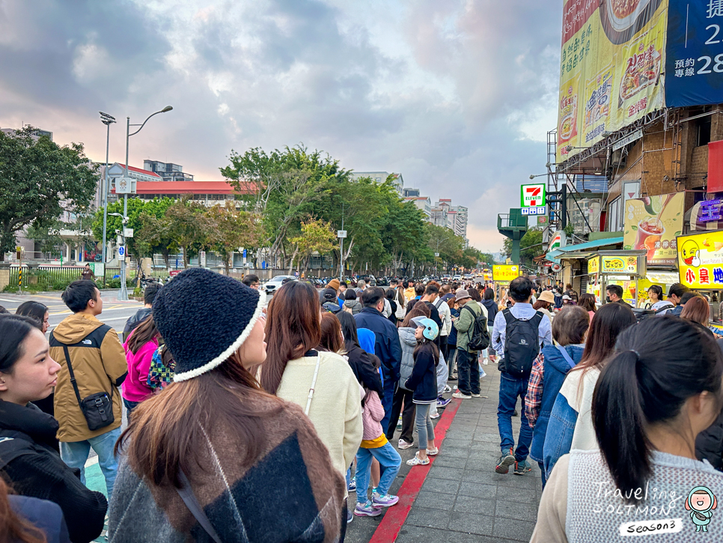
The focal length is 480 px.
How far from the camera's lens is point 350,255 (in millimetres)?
52156

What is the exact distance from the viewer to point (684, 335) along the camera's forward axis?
1.35m

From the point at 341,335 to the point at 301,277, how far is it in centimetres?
3919

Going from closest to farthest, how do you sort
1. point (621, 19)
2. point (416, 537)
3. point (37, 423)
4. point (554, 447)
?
1. point (37, 423)
2. point (554, 447)
3. point (416, 537)
4. point (621, 19)

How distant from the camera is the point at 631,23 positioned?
16531 mm

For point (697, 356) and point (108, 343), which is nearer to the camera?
point (697, 356)

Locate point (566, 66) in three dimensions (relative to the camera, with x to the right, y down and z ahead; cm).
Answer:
(999, -1001, 2338)

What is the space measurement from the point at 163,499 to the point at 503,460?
4.41 m

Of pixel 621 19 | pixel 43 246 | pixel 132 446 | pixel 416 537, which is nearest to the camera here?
pixel 132 446

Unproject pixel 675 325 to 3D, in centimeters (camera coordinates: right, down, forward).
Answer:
(92, 16, 141)

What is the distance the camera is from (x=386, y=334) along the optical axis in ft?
15.1

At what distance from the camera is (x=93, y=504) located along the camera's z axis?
68.5 inches

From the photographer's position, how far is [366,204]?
42.0 m

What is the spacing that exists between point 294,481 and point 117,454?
2.05 feet

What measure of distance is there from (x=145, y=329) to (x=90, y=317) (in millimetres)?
540

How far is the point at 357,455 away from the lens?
4.00 m

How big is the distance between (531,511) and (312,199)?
35451mm

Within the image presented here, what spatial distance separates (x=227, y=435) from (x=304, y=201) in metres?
35.9

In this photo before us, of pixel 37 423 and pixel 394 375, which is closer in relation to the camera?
pixel 37 423

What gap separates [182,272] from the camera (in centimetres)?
138

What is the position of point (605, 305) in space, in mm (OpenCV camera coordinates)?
(1459, 206, 2869)

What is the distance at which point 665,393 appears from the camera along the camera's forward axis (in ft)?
4.19

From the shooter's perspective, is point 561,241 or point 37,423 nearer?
point 37,423
